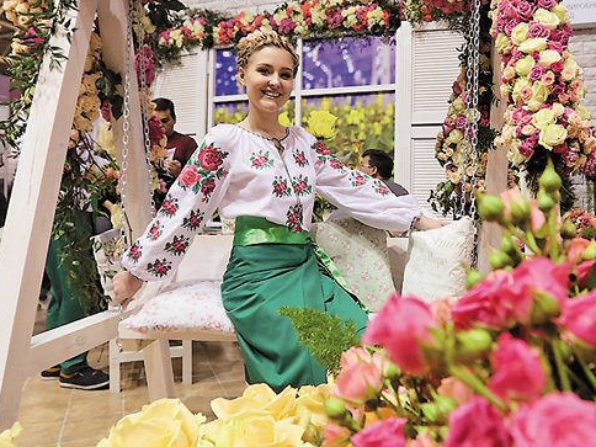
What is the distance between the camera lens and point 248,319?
1.75m

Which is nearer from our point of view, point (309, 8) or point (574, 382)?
point (574, 382)

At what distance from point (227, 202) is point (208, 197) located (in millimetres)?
71

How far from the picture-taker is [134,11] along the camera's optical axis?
2090 mm

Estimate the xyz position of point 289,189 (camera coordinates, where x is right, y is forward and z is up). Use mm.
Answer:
(-17, 1841, 122)

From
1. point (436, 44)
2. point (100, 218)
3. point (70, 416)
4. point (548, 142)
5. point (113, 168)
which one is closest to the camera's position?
point (548, 142)

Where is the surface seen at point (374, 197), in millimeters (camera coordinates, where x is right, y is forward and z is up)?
(297, 1924, 98)

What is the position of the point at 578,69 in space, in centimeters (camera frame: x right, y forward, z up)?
(84, 144, 46)

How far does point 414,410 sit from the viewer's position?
400mm

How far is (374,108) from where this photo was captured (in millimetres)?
4887

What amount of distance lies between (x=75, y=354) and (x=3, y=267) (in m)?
0.36

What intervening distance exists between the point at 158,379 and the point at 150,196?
2.51 ft

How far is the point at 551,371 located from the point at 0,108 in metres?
10.9

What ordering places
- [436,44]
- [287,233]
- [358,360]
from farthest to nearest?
[436,44] > [287,233] > [358,360]

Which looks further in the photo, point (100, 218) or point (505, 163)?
point (100, 218)

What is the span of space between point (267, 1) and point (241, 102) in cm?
111

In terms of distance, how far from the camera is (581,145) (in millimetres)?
1444

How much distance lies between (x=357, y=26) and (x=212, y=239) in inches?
111

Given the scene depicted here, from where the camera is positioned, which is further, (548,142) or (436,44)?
(436,44)

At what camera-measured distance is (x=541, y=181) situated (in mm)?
378

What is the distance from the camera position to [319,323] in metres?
0.51

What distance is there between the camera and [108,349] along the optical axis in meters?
3.38

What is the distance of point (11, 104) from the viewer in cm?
186
